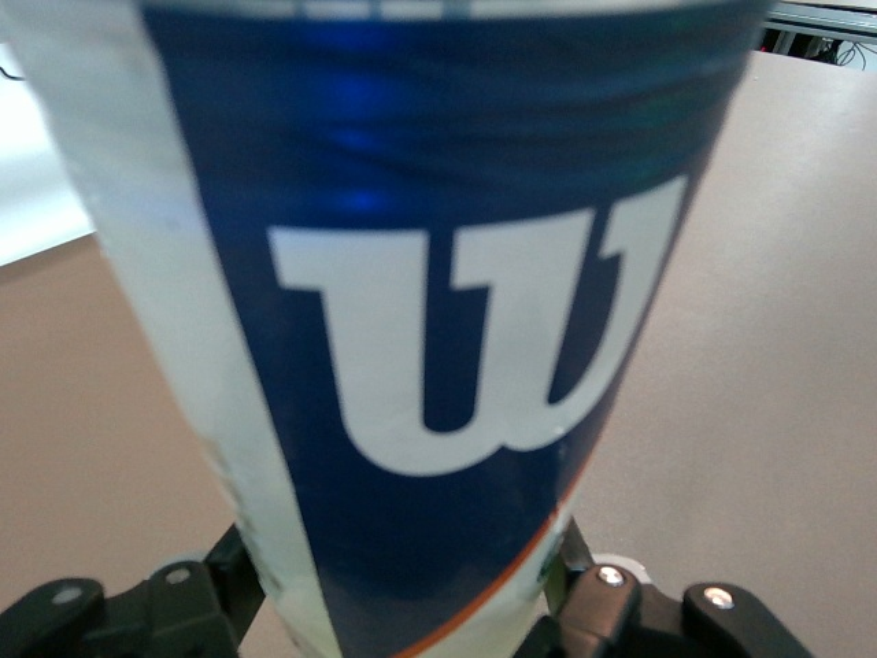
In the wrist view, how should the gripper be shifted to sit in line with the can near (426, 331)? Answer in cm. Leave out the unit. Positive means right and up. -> [0.9, 7.1]
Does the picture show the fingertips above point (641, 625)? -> yes
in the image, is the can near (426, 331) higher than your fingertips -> yes
